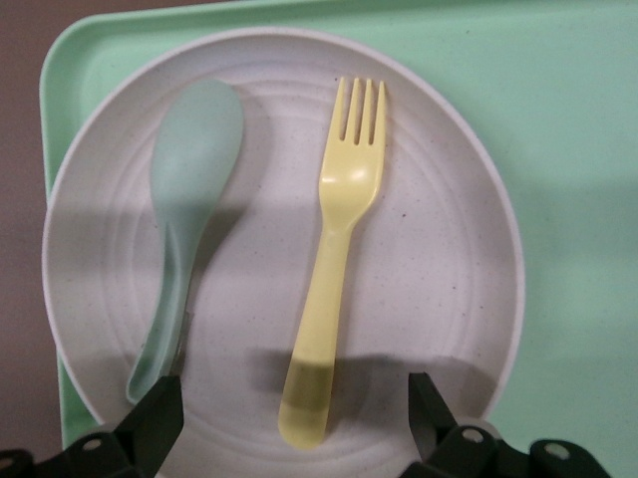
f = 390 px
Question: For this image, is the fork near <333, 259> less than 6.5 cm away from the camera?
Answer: No.

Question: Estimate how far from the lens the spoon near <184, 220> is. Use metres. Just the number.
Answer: 0.156

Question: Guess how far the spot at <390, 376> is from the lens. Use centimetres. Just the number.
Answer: 16.7

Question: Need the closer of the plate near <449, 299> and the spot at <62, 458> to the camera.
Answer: spot at <62, 458>

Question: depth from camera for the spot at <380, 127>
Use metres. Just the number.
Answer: 0.148

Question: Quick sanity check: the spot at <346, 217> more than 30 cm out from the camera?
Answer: No.

